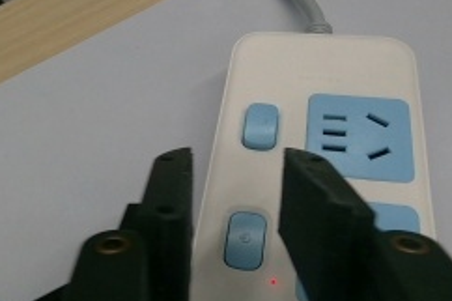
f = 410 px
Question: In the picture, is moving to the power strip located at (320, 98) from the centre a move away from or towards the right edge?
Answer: towards

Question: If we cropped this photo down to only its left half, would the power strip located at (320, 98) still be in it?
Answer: no

